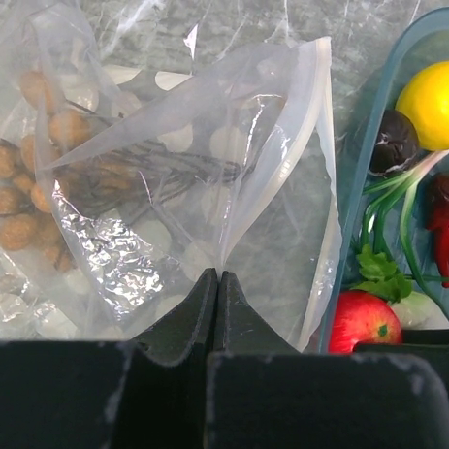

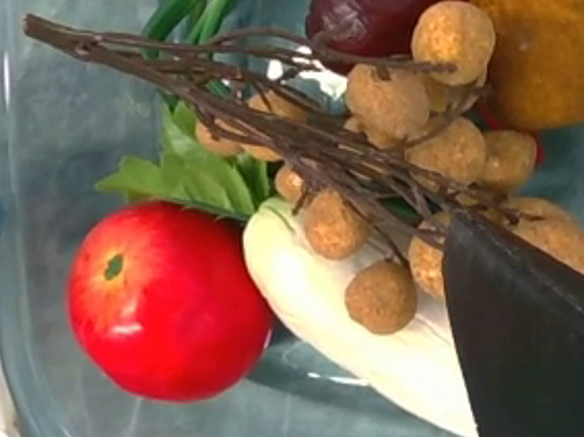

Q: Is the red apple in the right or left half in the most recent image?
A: Left.
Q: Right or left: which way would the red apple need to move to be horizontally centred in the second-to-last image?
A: Left.
